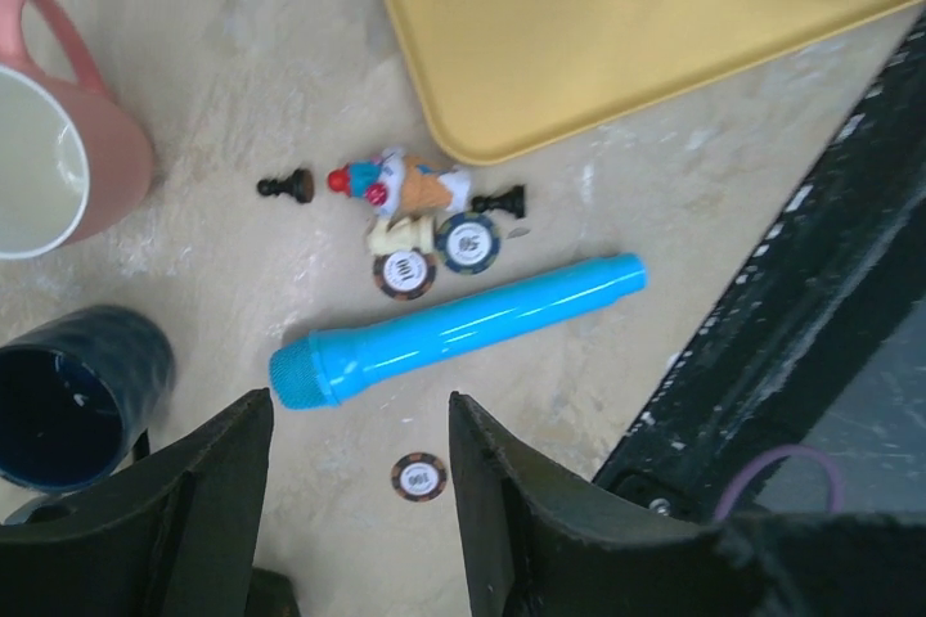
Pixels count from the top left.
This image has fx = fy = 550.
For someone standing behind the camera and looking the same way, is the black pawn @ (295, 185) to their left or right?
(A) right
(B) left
(B)

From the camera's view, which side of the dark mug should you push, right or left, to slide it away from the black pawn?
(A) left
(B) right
(B)

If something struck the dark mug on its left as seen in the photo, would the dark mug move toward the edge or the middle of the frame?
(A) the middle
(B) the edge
(A)

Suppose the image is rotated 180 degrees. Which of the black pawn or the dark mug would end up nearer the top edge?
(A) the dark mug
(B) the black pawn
(A)

